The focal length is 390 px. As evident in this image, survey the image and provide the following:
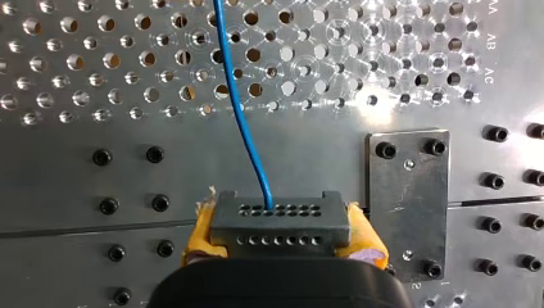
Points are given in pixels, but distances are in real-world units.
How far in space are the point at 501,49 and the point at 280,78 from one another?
13.5 cm

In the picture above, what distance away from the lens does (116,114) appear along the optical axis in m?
0.226

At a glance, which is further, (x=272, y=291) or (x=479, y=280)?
(x=479, y=280)

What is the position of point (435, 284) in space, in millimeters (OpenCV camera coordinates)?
(110, 81, 264)

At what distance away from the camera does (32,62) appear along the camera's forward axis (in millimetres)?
217

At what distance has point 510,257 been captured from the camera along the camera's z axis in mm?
264

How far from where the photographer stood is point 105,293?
0.248m

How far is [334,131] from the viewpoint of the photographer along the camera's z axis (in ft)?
0.779

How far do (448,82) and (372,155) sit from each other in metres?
0.063

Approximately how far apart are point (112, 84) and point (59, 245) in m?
0.106

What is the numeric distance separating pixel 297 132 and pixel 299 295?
0.553 feet

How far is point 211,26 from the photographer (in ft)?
0.720

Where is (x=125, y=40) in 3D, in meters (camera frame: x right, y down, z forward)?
(-0.084, -0.070, 0.218)

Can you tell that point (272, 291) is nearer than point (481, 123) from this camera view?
Yes

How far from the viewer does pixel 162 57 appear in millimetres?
221

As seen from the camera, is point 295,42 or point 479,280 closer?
point 295,42

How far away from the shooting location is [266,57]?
225 mm
